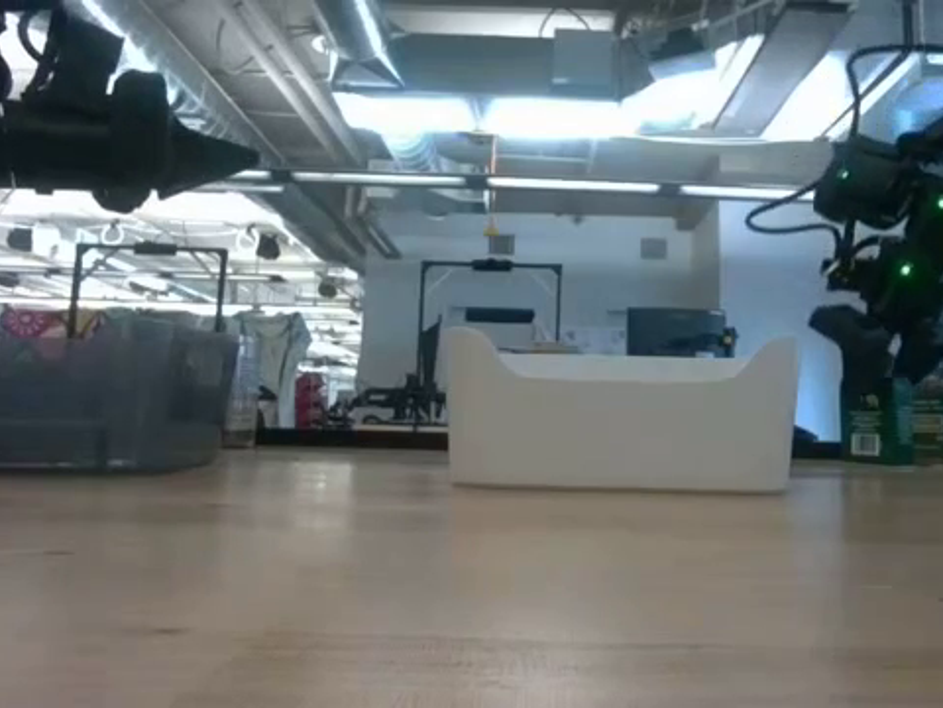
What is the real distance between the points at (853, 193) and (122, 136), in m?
0.55
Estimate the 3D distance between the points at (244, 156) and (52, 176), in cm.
12.6
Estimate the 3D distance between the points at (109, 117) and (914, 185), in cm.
61.6
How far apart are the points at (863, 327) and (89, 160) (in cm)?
57.4
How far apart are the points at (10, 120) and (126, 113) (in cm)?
8.6
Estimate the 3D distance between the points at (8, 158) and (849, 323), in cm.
60.8
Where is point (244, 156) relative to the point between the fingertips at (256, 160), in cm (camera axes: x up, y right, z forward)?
-0.1, -0.3, -1.3
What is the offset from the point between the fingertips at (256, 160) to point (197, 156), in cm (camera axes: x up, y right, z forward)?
-0.9, -2.6, -3.9
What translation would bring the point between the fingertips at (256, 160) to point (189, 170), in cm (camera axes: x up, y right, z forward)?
-2.2, -2.8, -4.7
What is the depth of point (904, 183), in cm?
52.9
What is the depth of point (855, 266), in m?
0.57
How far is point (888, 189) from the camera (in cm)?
52.8
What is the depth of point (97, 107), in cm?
43.0
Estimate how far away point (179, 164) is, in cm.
47.0
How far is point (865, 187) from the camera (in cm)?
54.2
